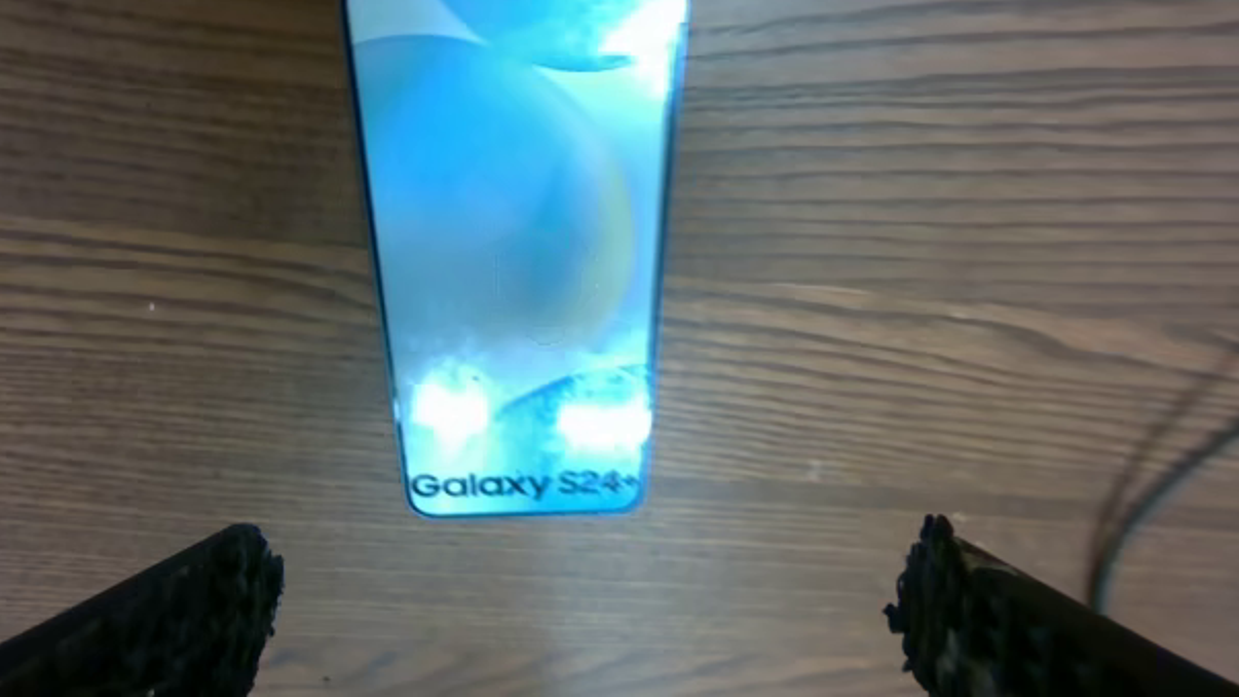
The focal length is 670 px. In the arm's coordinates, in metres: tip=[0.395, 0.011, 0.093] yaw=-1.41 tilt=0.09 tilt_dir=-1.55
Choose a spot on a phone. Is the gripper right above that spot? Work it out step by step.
Phone: at (512, 56)
Going straight down, the gripper lands at: (567, 299)
Offset right in the image ≈ -0.011 m
Offset up in the image ≈ 0.061 m
Image right, in the arm's axes = (cos(yaw), sin(yaw)) = (cos(-1.41), sin(-1.41)) = (0.160, -0.987)
Image up, in the arm's axes = (-sin(yaw), cos(yaw)) = (0.987, 0.160)
Move = offset right × image right + offset up × image up = -0.011 × (0.160, -0.987) + 0.061 × (0.987, 0.160) = (0.058, 0.021) m
New position = tip + move = (0.395, 0.011) + (0.058, 0.021) = (0.453, 0.032) m
Length of the move = √(0.058² + 0.021²) = 0.062 m
Lined up (within 0.02 m)? 0.062 ≥ 0.02, so no
